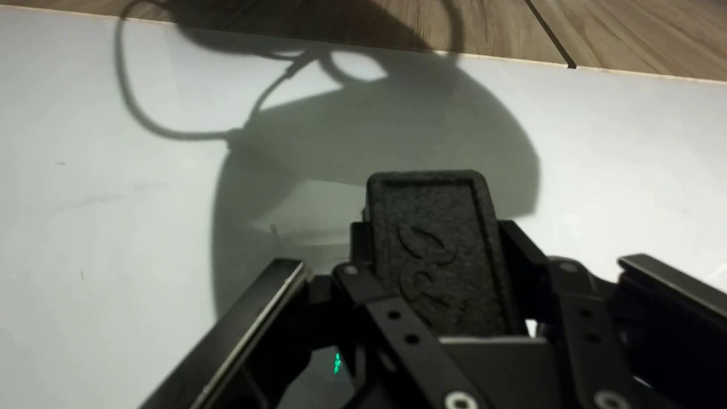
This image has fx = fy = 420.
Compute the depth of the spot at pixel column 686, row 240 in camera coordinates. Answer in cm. Roughly 29.2 cm
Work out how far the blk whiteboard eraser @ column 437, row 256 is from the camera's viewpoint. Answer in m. Roughly 0.152 m
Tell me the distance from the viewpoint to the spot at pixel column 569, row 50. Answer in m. Roughly 0.553 m
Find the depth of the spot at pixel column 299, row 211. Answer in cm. Roughly 28.5 cm
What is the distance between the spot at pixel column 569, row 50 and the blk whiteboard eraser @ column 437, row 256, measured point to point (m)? Roughly 0.522 m
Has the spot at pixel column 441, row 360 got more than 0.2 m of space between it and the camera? No
